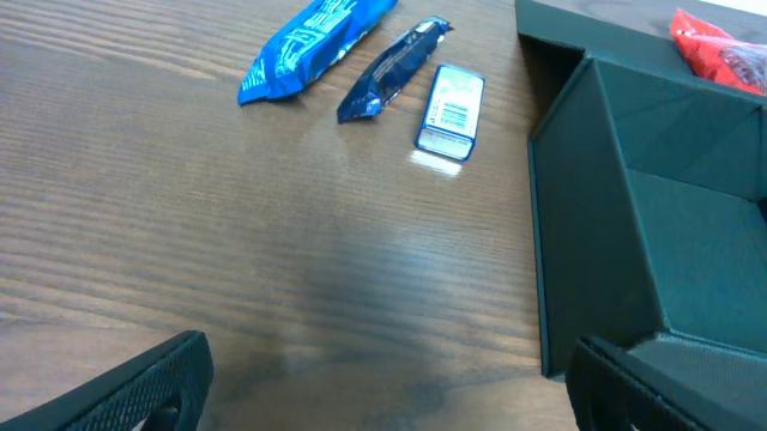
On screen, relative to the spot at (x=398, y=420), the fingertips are higher.
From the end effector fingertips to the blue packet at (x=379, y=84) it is 21.4 cm.
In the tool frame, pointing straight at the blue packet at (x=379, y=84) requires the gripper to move up.
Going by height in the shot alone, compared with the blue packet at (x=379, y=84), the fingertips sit lower.
